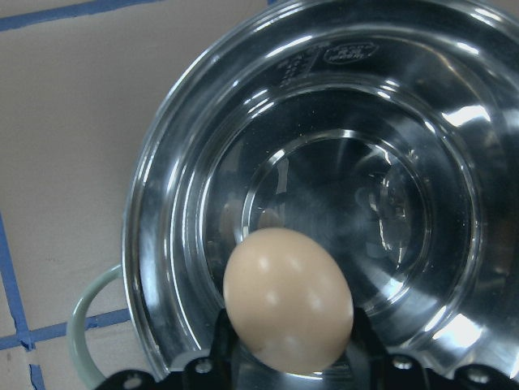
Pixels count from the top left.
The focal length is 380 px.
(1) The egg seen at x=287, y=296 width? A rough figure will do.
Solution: 5 centimetres
